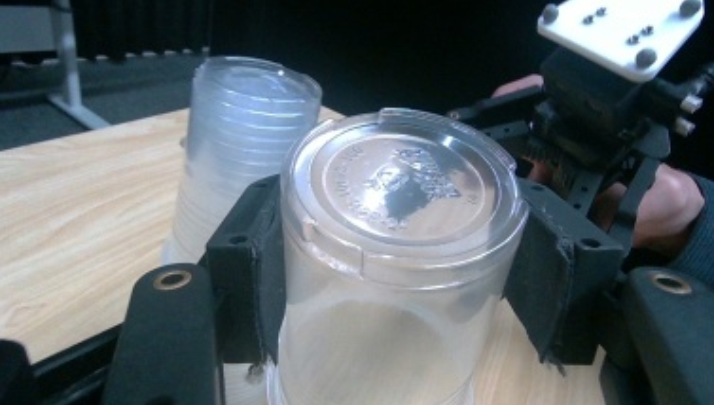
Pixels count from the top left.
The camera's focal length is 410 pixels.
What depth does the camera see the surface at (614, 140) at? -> 7.6 inches.
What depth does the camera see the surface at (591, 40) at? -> 6.5 inches.
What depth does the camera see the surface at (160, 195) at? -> 15.0 inches.
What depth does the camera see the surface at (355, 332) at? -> 3.3 inches.
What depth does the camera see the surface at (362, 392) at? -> 3.5 inches.
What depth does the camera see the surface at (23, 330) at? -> 9.6 inches.
